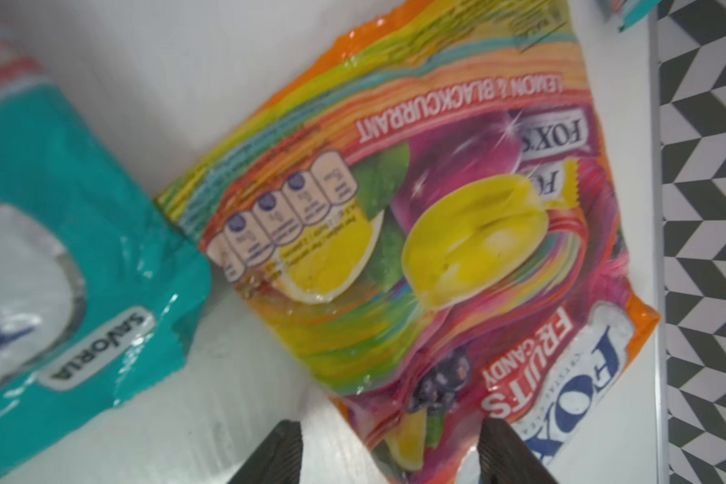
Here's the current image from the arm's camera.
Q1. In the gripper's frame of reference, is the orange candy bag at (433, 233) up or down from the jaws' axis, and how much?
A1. up 0.052 m

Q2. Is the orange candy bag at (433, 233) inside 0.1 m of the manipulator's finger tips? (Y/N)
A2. Y

